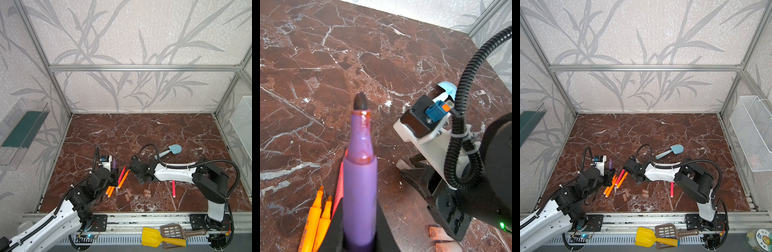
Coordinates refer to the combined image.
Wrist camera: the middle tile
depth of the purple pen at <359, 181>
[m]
0.055
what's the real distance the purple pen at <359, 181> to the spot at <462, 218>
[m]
0.177
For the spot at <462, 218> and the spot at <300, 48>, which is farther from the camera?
spot at <300, 48>
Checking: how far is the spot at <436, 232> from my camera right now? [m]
0.236
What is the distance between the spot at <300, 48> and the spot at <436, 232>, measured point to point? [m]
0.409
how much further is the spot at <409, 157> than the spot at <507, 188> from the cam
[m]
0.199
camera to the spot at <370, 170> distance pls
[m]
0.056
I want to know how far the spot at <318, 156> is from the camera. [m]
0.208
